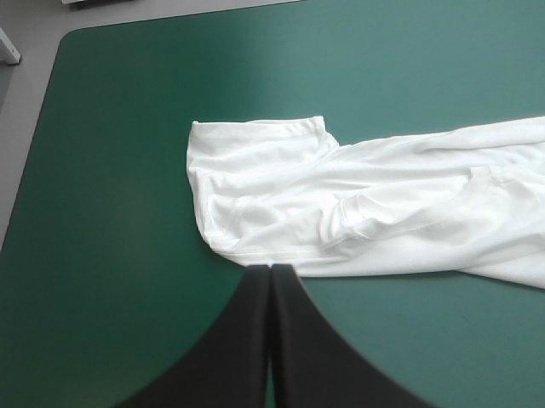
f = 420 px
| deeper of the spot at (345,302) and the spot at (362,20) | The spot at (362,20). |
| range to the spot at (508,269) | 0.43 m. |
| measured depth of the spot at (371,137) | 0.54 m. |
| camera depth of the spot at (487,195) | 0.47 m. |
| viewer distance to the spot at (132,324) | 0.43 m. |
